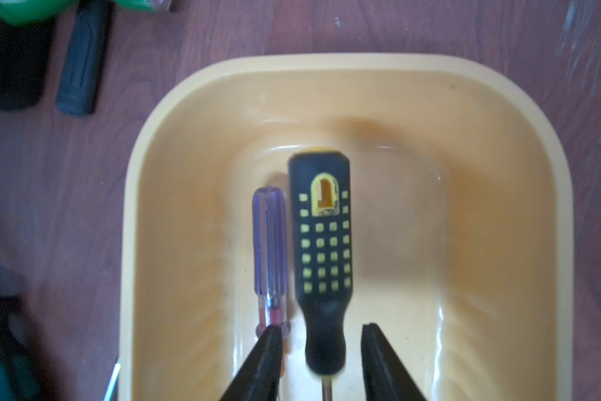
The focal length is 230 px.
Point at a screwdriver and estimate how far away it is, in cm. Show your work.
Pixel: (319, 180)
Opposite edges: (295, 285), (352, 283)
Size in pixels = sqrt((352 - 295)^2 + (285 - 283)^2) = 57 px
Real size ≈ 2.3 cm
Depth = focal length * real size / size in pixels = 230 * 2.3 / 57 = 9.3 cm
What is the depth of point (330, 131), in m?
0.132
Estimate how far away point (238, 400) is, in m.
0.062
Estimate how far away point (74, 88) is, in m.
0.150
